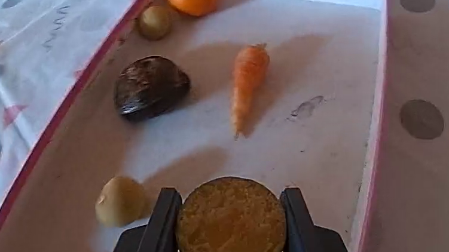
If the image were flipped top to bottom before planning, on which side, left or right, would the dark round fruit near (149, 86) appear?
Left

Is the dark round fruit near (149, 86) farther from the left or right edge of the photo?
Right

